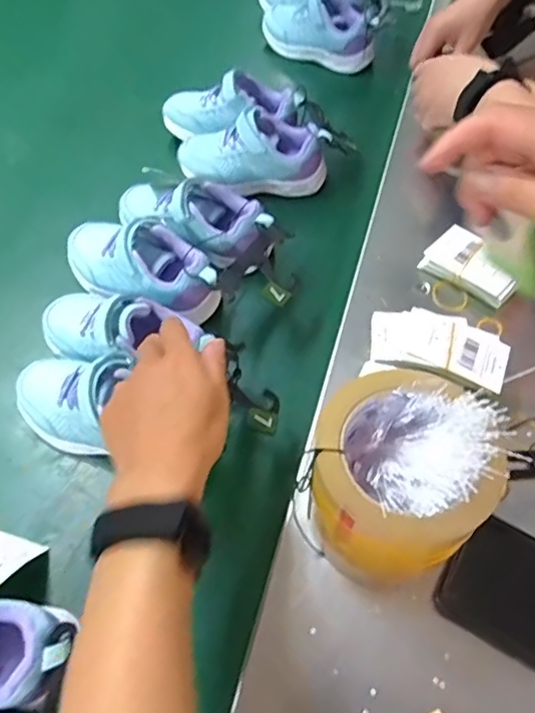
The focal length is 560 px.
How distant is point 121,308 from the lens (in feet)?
1.54

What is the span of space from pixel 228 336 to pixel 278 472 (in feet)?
0.45

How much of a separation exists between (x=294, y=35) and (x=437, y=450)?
0.68 metres

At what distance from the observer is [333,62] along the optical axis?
76.6cm

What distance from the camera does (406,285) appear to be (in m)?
0.54

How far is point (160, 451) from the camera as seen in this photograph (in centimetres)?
30.4

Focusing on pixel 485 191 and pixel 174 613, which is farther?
pixel 485 191

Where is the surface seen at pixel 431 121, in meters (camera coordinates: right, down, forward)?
(0.181, -0.259, 0.619)

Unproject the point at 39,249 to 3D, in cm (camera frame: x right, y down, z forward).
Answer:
(-27.4, -12.8, 67.5)

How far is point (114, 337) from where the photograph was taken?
454 millimetres

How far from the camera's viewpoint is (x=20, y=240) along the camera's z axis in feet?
2.18

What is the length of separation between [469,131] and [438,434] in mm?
162

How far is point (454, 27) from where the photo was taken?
2.171 ft

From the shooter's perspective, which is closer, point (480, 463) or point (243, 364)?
point (480, 463)

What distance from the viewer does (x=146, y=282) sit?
1.670 ft

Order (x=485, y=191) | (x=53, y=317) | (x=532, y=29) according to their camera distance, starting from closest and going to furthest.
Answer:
(x=485, y=191)
(x=53, y=317)
(x=532, y=29)

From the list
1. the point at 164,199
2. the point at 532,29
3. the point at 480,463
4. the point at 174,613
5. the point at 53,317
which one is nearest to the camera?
the point at 174,613

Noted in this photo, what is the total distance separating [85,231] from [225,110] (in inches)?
8.72

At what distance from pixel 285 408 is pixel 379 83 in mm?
527

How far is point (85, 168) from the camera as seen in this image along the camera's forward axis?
2.355 feet

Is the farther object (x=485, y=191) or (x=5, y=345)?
(x=5, y=345)

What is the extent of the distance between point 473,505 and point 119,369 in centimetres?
27.4

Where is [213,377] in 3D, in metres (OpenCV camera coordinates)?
(-0.035, 0.013, 0.363)
